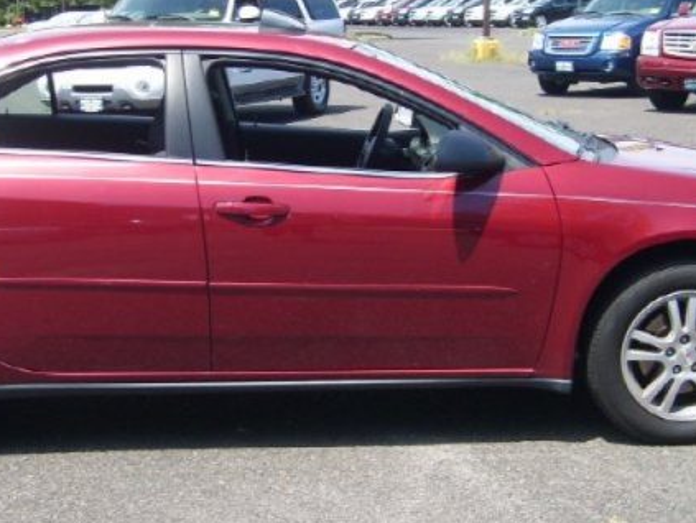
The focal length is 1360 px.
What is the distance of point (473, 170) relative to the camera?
4.88 meters

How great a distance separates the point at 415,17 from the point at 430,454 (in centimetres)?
6279

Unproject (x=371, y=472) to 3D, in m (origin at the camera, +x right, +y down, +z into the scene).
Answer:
(0.08, 0.75, 4.85)

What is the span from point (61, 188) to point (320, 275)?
0.97 meters

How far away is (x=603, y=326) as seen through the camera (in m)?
5.02

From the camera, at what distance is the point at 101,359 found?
4.90 m

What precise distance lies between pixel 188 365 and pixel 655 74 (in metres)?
14.2

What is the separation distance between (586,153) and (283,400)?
1647 millimetres

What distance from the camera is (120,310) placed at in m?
4.84

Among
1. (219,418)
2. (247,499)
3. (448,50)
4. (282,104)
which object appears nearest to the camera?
(247,499)

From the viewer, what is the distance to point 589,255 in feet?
16.3

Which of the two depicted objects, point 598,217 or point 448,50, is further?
point 448,50

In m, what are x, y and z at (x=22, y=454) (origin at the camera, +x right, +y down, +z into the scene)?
(-1.23, 0.73, 5.07)

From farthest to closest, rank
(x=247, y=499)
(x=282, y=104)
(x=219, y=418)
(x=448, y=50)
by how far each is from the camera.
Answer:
(x=448, y=50) > (x=282, y=104) > (x=219, y=418) > (x=247, y=499)

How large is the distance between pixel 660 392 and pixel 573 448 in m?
0.38

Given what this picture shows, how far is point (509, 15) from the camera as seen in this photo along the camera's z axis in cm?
5925

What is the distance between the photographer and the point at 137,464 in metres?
4.95

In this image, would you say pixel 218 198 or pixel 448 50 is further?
pixel 448 50

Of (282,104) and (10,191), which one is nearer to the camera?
(10,191)

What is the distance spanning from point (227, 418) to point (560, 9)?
168 feet

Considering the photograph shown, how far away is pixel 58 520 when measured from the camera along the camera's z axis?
173 inches

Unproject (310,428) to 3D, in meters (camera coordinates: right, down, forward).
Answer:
(-0.15, 0.66, 5.37)

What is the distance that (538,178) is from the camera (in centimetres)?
499
